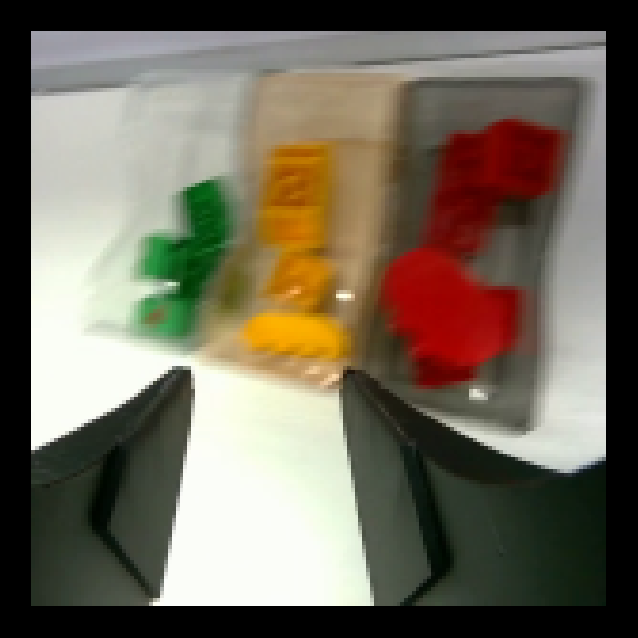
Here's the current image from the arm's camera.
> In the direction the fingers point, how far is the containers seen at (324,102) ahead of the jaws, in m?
0.189
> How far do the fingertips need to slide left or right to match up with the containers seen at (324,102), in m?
right: 0.033
